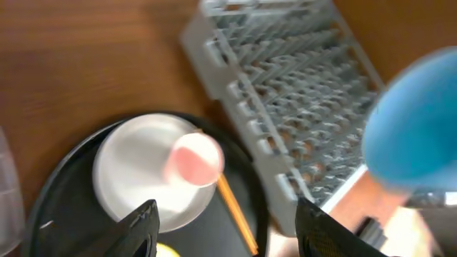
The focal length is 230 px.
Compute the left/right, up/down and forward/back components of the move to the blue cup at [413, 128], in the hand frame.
right 4.2 in / up 0.6 in / forward 1.8 in

